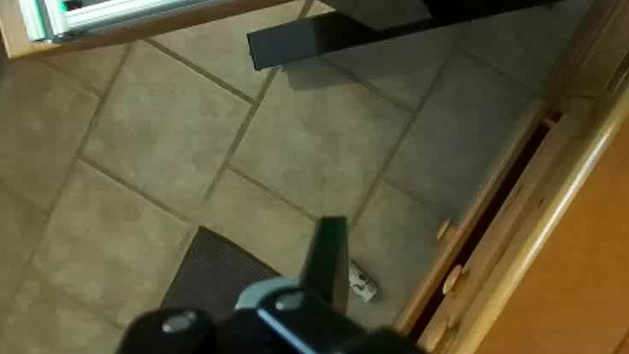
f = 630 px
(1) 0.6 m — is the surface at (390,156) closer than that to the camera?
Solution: No.
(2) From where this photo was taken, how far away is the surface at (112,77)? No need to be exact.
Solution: About 1.5 m.
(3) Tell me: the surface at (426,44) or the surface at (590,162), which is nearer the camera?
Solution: The surface at (590,162).
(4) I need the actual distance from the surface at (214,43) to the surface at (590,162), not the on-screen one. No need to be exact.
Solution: About 1.1 m.
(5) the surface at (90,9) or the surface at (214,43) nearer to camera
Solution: The surface at (90,9).
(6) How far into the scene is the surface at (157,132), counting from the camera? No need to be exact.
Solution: About 1.5 m.
